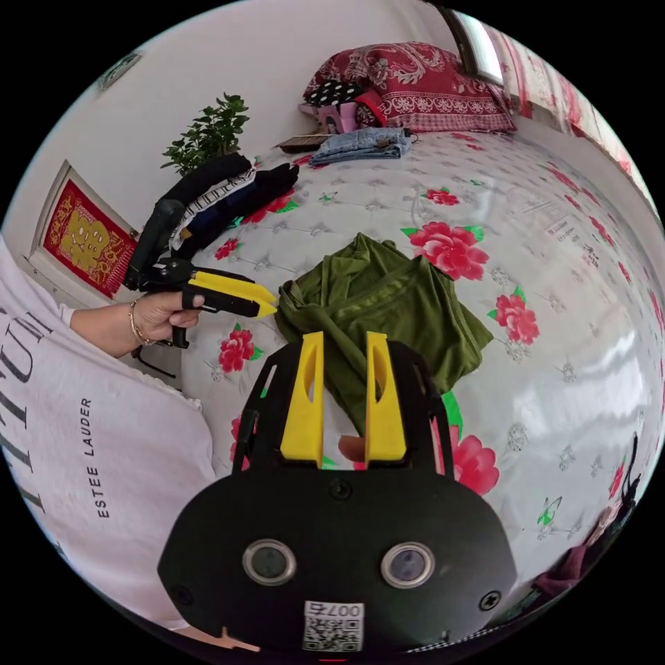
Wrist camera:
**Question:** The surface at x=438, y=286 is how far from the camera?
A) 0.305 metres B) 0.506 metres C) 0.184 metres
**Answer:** A) 0.305 metres

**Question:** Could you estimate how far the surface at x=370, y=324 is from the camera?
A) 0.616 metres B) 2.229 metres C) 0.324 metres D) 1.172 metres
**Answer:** C) 0.324 metres

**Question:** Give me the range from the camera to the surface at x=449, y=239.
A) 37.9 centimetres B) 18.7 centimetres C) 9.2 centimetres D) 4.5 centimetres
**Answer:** A) 37.9 centimetres

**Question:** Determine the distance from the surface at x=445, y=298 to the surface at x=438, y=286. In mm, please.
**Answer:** 29 millimetres.

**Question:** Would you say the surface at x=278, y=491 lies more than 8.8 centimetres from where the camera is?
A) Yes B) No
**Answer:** B) No

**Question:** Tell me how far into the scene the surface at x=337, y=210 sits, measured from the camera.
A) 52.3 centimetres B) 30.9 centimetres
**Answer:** A) 52.3 centimetres

